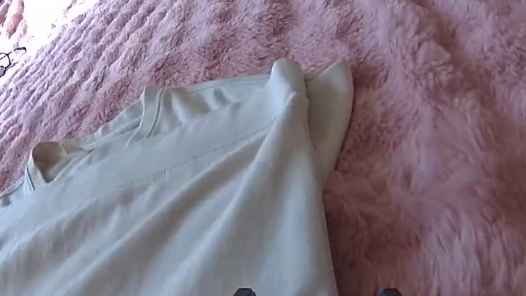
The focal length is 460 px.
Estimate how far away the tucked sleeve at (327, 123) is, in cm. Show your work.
Actual size ≈ 2.5 cm
Edge pixels: (308, 125), (349, 121)
Size in pixels = √((349 − 308)² + (125 − 121)²) = 41 px
Distance from the camera = focal length × actual size / size in pixels = 460 × 2.5 / 41 = 28.0 cm
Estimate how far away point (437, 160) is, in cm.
20.9
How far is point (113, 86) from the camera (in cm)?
50.2
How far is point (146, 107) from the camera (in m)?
0.390
